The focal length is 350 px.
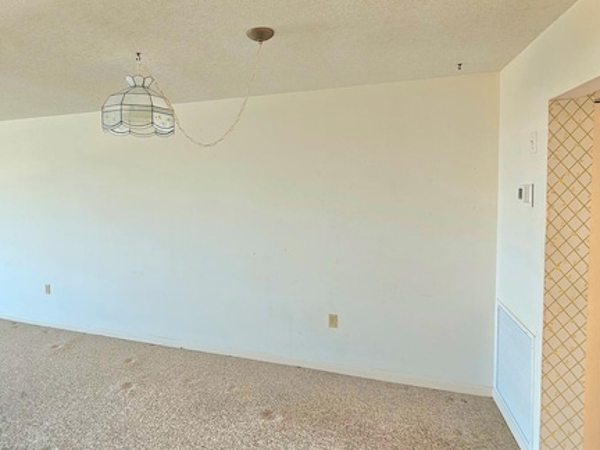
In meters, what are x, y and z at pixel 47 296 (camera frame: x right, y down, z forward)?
(-3.01, 0.84, 3.83)

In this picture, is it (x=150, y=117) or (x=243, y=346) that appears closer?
(x=150, y=117)

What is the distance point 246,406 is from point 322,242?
1415 millimetres

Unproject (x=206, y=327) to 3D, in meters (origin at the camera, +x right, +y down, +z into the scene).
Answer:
(-0.96, 1.00, 3.46)

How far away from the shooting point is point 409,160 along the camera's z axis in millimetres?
2939

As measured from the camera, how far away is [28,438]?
213 centimetres

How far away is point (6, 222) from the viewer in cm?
386

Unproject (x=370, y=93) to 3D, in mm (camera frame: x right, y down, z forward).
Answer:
(541, -1088, 2922)

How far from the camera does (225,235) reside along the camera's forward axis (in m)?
3.33

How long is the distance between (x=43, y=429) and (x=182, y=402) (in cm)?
92

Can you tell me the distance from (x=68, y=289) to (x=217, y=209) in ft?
6.94

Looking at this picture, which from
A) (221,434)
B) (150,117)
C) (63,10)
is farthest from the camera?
(221,434)

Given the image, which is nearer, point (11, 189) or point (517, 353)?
point (517, 353)

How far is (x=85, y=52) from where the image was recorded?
1.89 meters

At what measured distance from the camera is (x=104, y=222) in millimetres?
3584

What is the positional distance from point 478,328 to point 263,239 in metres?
1.84

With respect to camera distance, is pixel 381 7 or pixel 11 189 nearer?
pixel 381 7

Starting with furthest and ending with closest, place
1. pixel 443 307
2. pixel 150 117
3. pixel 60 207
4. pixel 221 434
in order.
pixel 60 207, pixel 443 307, pixel 221 434, pixel 150 117

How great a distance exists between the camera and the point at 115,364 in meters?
3.11

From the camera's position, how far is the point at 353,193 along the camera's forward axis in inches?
120

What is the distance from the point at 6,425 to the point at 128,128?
2186 millimetres

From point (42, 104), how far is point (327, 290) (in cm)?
326

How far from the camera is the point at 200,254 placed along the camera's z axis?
340cm
